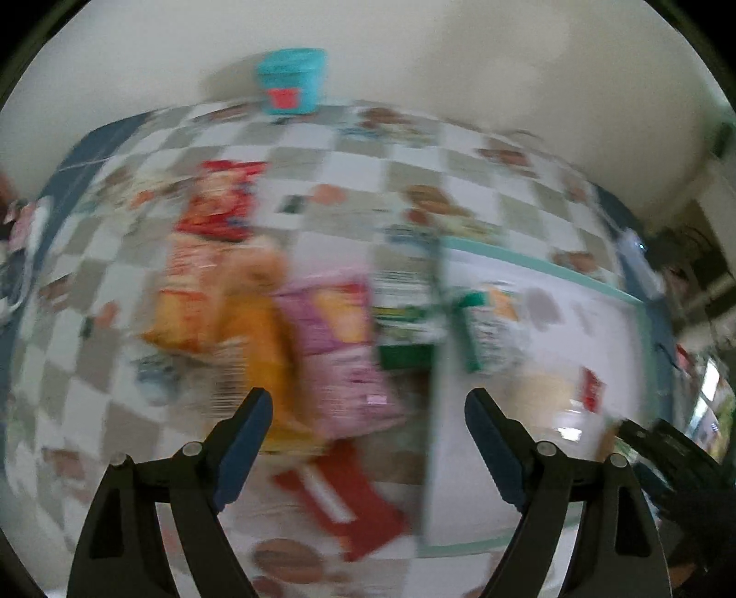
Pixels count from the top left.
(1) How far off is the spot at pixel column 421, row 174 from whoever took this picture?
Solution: Approx. 27.8 centimeters
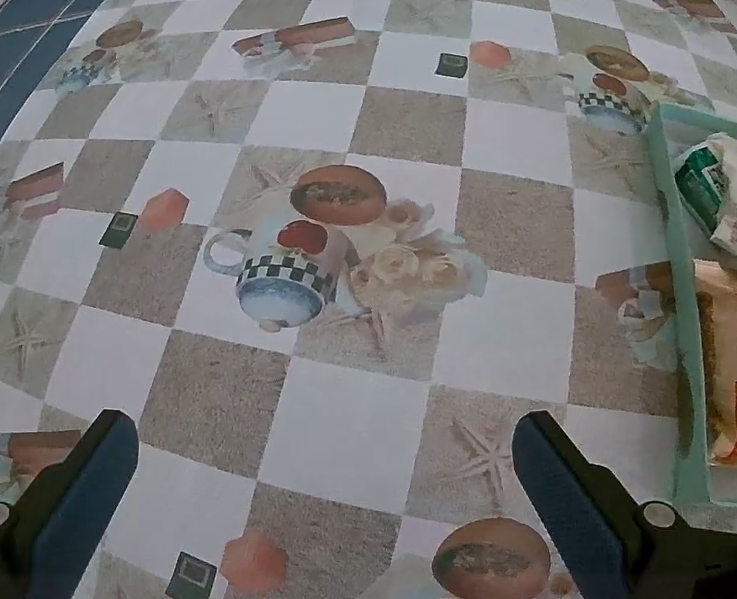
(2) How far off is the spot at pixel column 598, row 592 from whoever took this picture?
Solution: Approx. 6.7 centimeters
